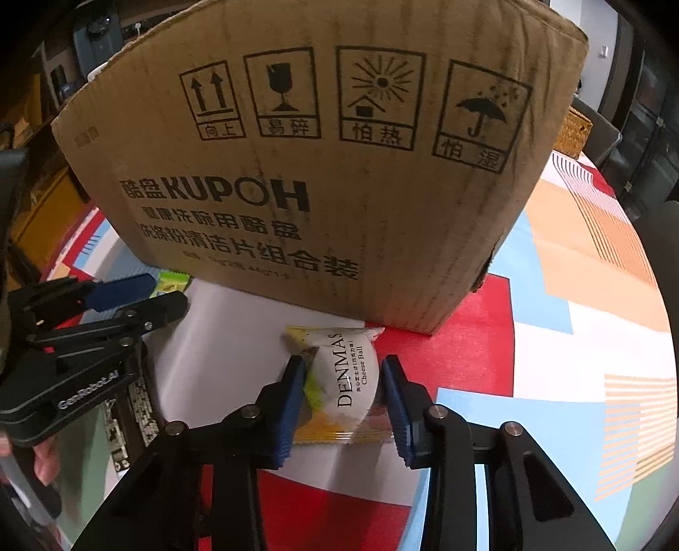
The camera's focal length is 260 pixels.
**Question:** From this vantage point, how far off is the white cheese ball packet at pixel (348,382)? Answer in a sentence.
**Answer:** The white cheese ball packet at pixel (348,382) sits about 4.1 in away.

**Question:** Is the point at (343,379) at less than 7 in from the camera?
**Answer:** Yes

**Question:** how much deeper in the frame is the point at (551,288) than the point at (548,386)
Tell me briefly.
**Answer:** About 1.5 in.

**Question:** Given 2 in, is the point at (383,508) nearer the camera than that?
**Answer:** No

